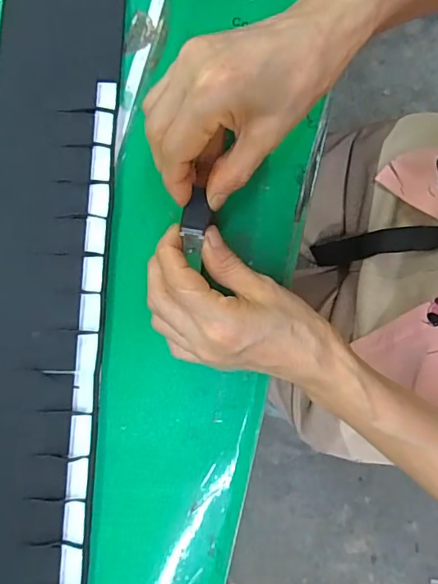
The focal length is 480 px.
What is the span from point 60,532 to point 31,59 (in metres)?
0.346

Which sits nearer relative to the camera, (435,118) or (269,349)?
(269,349)

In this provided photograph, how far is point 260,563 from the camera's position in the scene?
3.109ft

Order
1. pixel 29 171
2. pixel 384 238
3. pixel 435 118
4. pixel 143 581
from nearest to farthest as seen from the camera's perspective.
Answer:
1. pixel 143 581
2. pixel 29 171
3. pixel 384 238
4. pixel 435 118

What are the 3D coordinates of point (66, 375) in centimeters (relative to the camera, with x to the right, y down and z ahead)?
(-10.8, 5.9, 33.8)

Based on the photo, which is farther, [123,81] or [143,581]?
[123,81]

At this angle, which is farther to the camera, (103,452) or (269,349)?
(103,452)

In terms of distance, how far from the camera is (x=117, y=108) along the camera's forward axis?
0.370m

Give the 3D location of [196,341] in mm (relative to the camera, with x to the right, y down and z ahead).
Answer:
(-13, 28, 276)

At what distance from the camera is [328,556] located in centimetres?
95.6

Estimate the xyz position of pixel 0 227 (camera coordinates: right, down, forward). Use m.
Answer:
(-0.160, -0.048, 0.350)

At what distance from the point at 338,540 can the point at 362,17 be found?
0.967 metres

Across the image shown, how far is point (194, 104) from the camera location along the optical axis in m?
0.232

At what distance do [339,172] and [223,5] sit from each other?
0.668 ft

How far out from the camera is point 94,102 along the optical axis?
0.369 meters

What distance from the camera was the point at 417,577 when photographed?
3.133 feet

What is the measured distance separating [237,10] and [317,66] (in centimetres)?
19.6

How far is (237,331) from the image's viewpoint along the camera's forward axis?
0.262 m

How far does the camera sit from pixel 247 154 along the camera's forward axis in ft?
0.855

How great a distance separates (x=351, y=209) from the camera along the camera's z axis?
1.650 ft

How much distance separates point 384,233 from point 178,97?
0.257 m

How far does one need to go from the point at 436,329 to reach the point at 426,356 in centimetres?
2.4

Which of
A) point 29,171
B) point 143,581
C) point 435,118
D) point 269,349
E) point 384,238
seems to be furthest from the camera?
point 435,118
